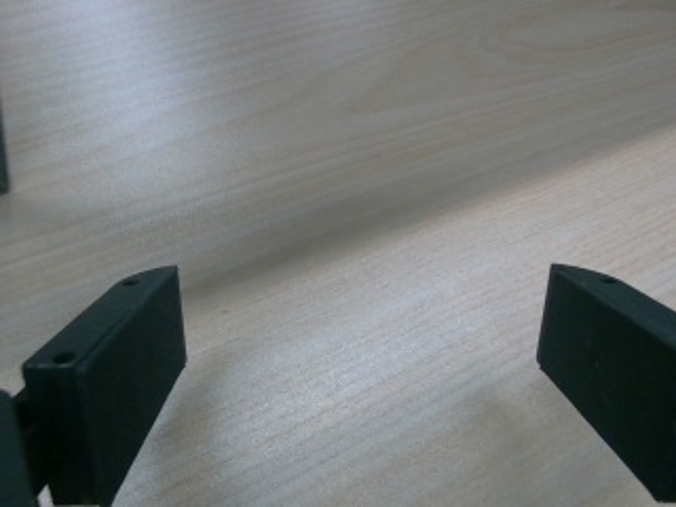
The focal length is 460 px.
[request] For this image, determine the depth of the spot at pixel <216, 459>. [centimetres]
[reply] 14.4 centimetres.
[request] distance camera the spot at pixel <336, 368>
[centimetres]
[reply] 16.4 centimetres.
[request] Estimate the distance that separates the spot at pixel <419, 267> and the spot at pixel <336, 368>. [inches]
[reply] 2.2 inches.
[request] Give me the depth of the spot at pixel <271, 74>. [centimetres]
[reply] 25.1 centimetres.
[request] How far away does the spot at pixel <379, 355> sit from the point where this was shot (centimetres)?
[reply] 16.8 centimetres.
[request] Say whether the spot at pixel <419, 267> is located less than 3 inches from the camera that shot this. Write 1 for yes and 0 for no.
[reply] 0
